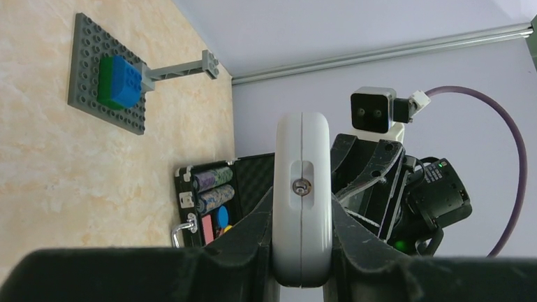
[request] What size is the blue block at [126, 77] along its longest edge?
[reply] 6.0 cm.
